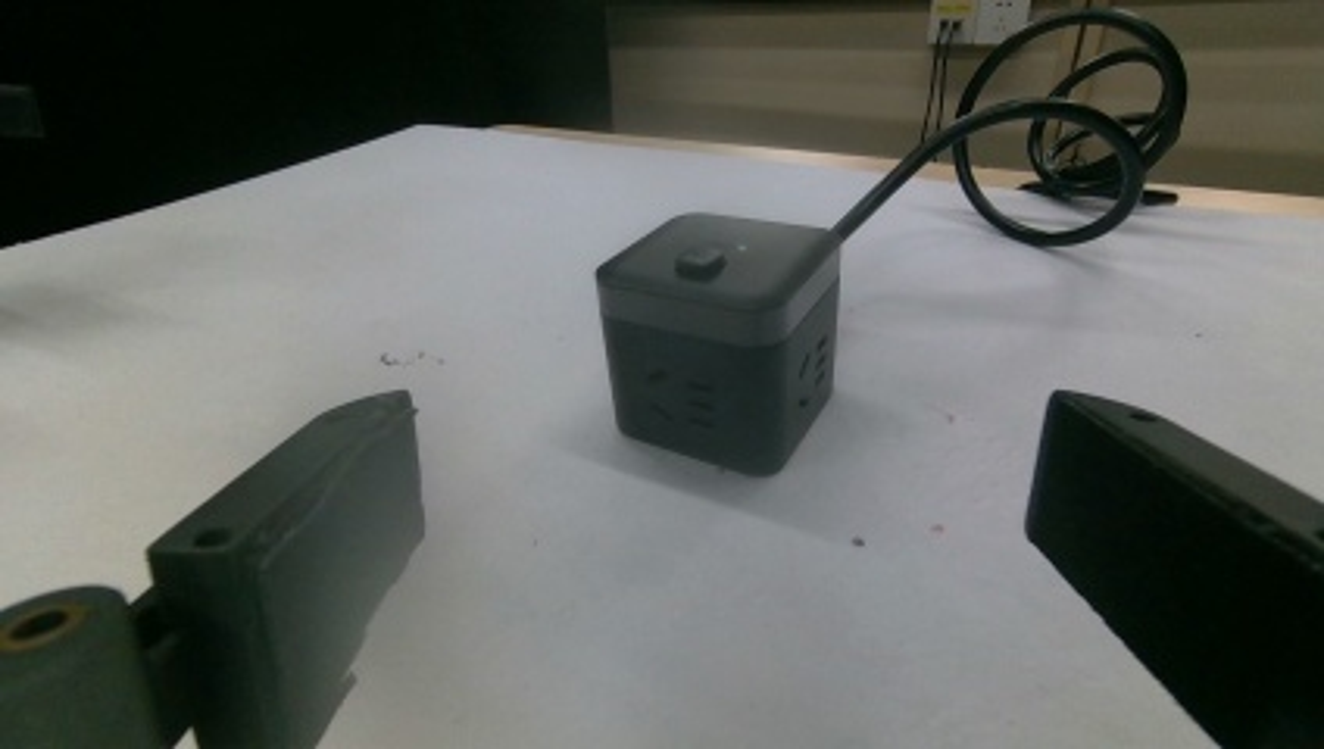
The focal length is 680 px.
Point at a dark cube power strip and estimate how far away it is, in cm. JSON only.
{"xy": [719, 335], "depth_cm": 18.0}
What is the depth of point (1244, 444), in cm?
19.7
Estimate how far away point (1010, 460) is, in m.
0.20
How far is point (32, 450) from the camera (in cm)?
24.5
